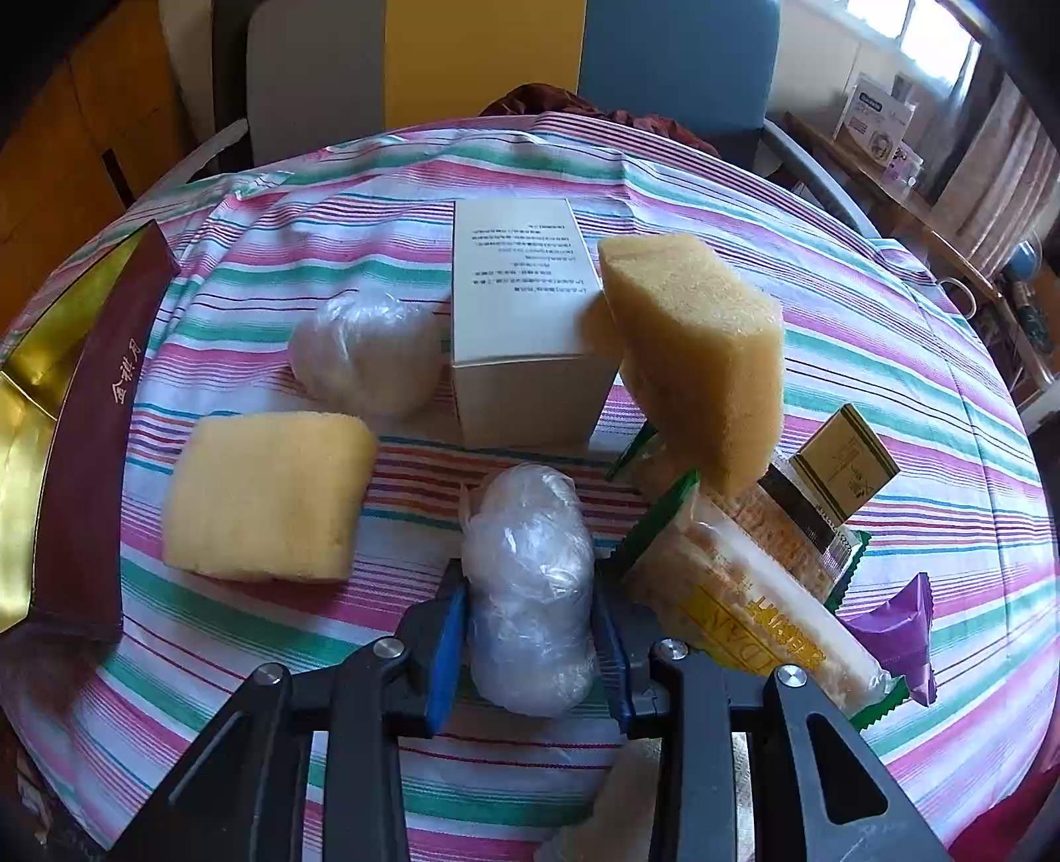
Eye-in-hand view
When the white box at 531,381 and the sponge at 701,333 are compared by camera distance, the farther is the white box.
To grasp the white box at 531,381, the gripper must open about 1.6 inches.
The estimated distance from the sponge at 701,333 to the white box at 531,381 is 2.1 inches.
